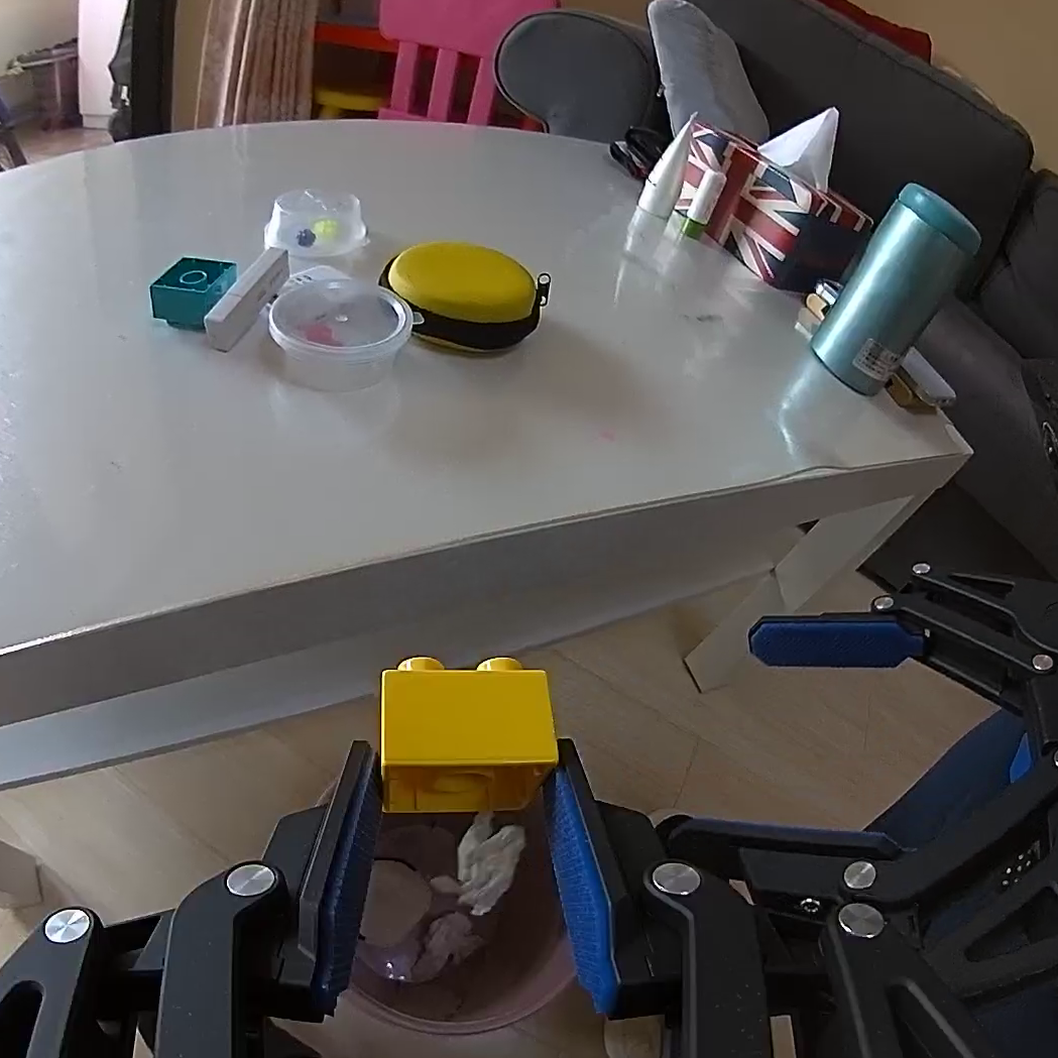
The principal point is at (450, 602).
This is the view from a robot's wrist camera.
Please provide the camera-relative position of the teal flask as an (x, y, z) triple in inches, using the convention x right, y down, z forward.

(11.4, -9.2, 10.3)

